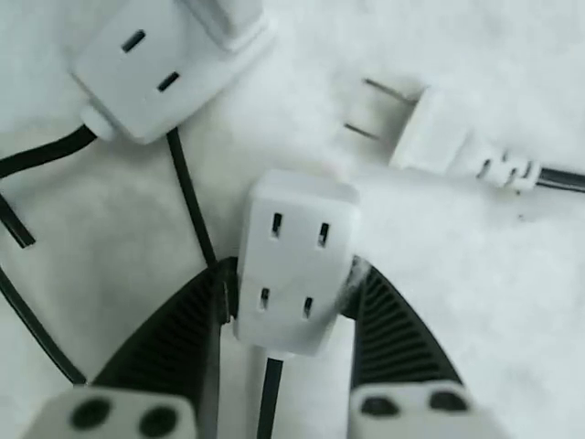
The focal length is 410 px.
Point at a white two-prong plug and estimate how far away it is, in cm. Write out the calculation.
Position in the image: (435, 142)
Endpoints: (438, 174), (452, 96)
Span in the image = √((452 - 438)² + (174 - 96)²) = 79 px
Real span ≈ 2.2 cm
Distance from the camera = focal length × real span / span in the image = 410 × 2.2 / 79 = 11.4 cm
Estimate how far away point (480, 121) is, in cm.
11.5
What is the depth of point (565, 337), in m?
0.128
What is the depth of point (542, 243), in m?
0.122
